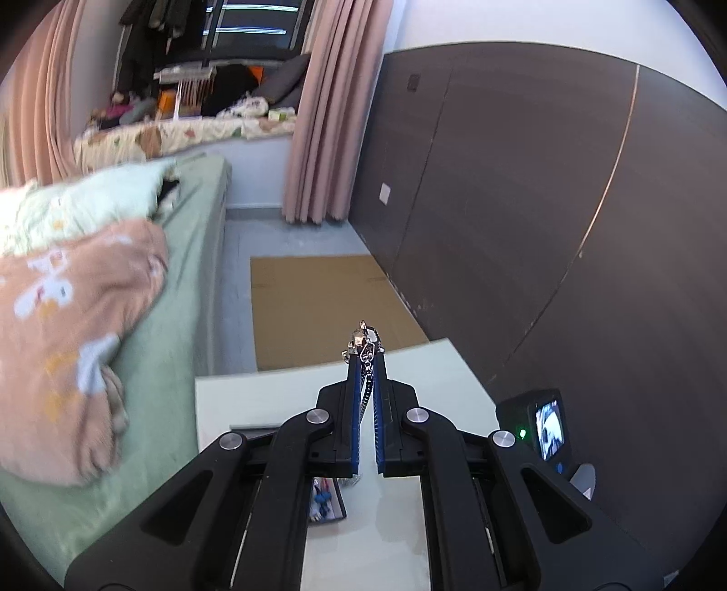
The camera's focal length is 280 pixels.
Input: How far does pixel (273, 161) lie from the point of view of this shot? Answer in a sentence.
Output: The camera is separated from pixel (273, 161) by 152 centimetres.
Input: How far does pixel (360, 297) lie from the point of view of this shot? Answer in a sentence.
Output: The camera is separated from pixel (360, 297) by 131 centimetres.
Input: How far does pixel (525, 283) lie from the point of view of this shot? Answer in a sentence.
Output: The camera is separated from pixel (525, 283) by 72 centimetres.
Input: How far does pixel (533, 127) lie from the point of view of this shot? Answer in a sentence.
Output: The camera is separated from pixel (533, 127) by 60 centimetres.
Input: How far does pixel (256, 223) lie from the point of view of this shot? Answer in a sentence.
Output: The camera is separated from pixel (256, 223) by 167 centimetres.
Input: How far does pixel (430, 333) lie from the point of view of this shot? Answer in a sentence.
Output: The camera is separated from pixel (430, 333) by 116 centimetres.
